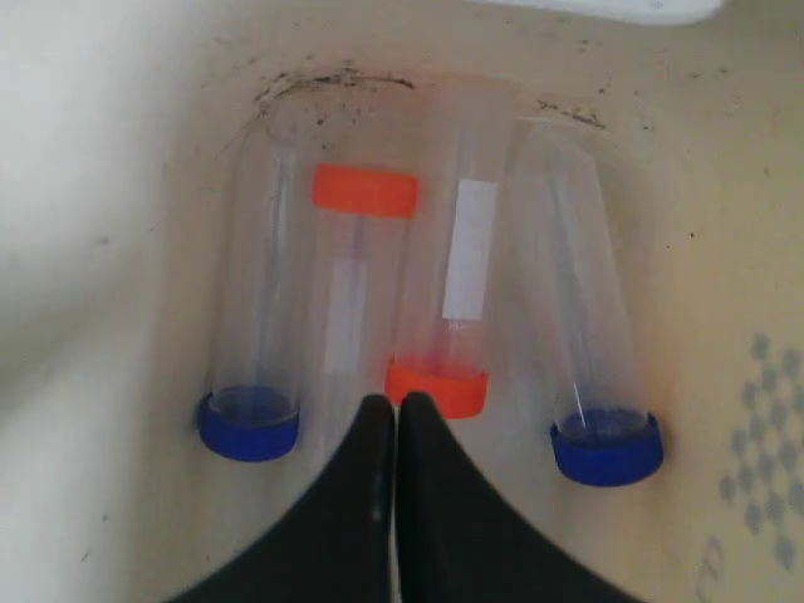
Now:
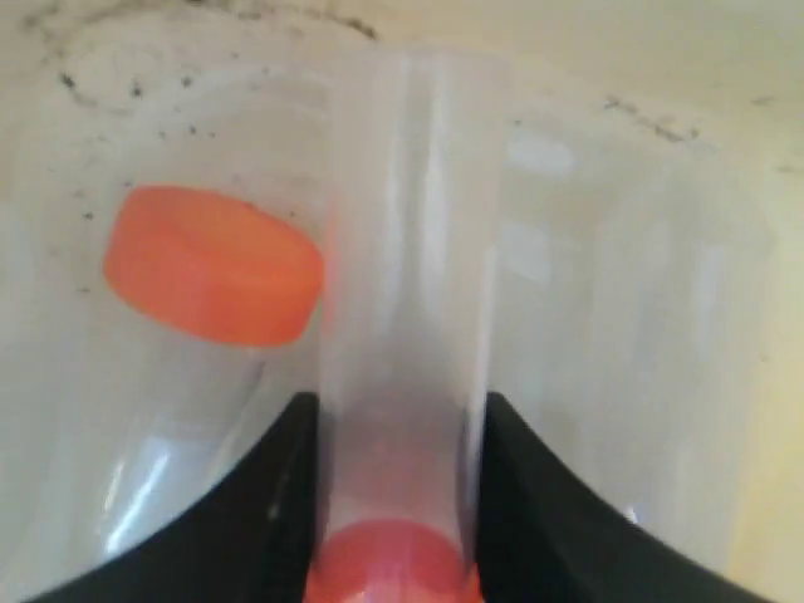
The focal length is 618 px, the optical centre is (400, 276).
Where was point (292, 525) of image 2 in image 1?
on the gripper
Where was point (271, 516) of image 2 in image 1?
on the gripper
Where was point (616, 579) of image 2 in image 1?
on the gripper
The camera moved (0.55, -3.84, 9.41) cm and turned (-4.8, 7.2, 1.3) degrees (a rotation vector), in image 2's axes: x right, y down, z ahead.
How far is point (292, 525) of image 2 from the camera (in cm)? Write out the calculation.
Match in image 1: it moves with the camera, so can't triangulate
Estimated depth ≈ 7.3 cm
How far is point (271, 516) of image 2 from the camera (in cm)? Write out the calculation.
Match in image 1: it moves with the camera, so can't triangulate
Estimated depth ≈ 7.0 cm
